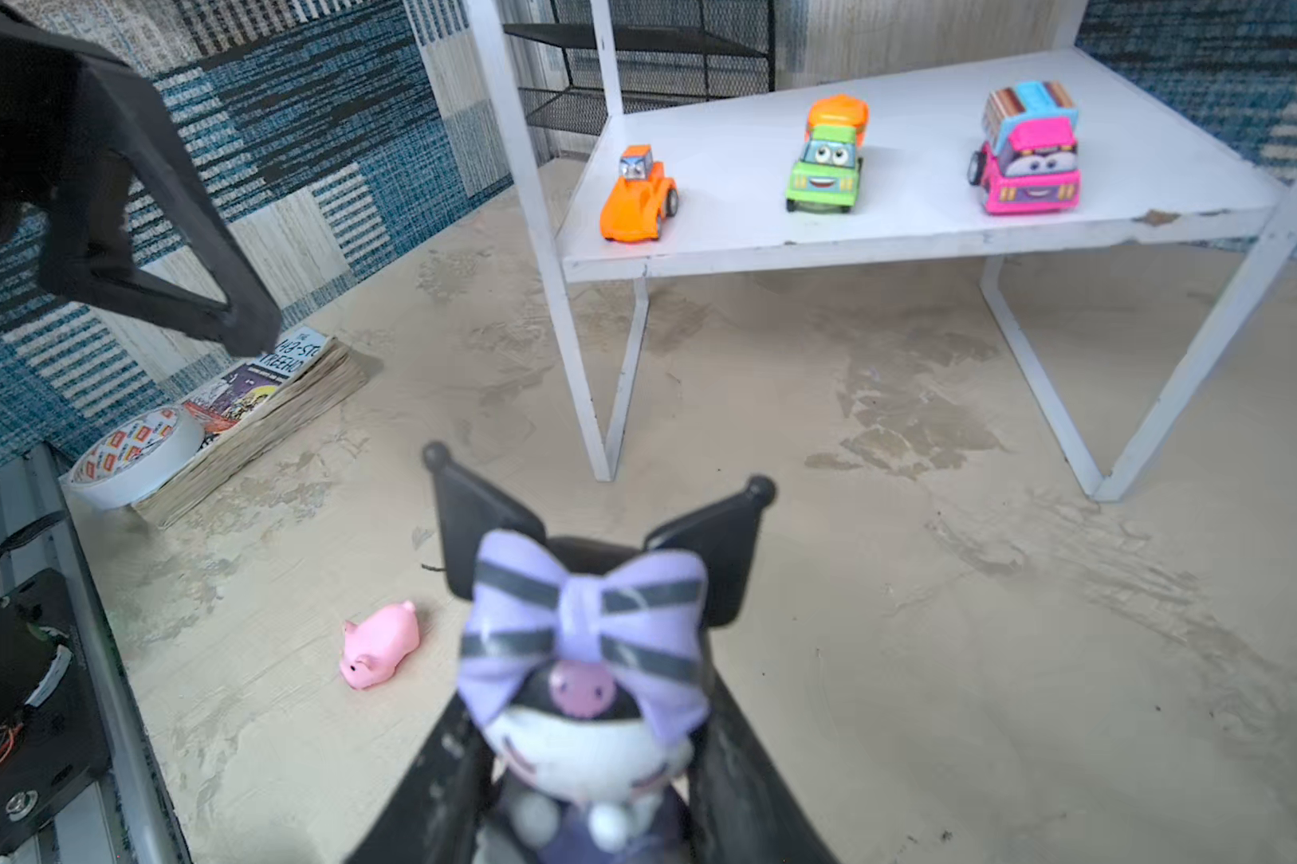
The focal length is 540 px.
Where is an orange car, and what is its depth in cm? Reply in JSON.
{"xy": [645, 197], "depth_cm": 25.6}
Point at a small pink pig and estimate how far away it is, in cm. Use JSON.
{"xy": [385, 635], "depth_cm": 30.4}
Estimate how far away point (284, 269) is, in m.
0.677
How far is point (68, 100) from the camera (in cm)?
14.4
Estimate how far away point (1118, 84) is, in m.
0.282
